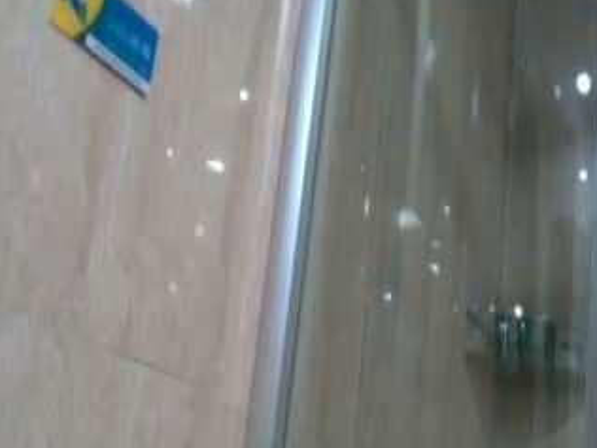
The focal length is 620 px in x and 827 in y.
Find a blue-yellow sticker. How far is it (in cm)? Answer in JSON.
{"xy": [91, 12], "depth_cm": 59.2}
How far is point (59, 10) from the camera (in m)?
0.567
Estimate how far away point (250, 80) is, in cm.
76.4
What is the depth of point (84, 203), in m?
0.574
